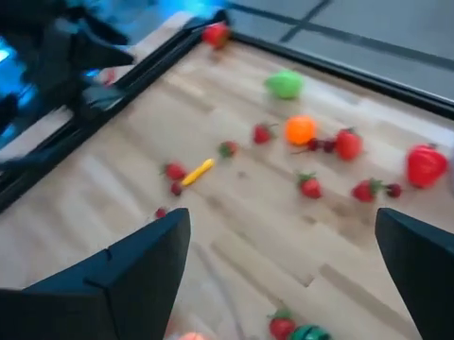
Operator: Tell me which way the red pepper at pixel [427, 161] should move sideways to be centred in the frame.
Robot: left
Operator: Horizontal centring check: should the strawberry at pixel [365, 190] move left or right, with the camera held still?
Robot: left
